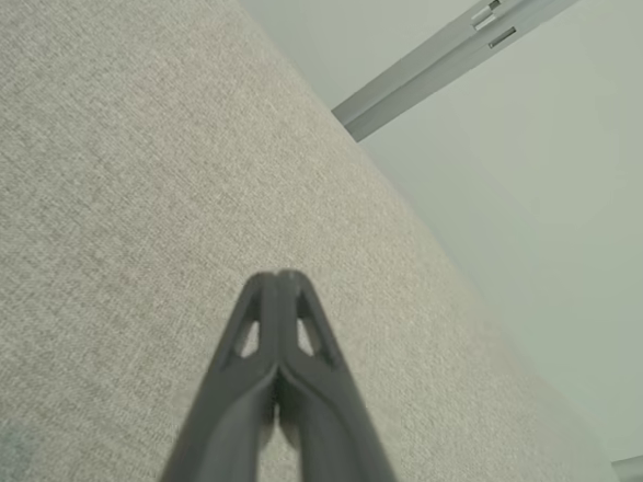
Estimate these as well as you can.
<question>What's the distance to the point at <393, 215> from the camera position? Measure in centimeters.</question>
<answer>42.3 centimetres</answer>
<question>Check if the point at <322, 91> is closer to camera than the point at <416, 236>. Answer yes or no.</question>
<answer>No</answer>
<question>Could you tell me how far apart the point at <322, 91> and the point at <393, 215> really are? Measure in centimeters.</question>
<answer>38.4 centimetres</answer>
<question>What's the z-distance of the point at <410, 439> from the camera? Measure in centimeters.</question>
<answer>27.5 centimetres</answer>
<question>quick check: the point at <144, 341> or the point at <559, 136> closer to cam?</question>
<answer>The point at <144, 341></answer>
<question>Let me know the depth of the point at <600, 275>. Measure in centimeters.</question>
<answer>91.5 centimetres</answer>
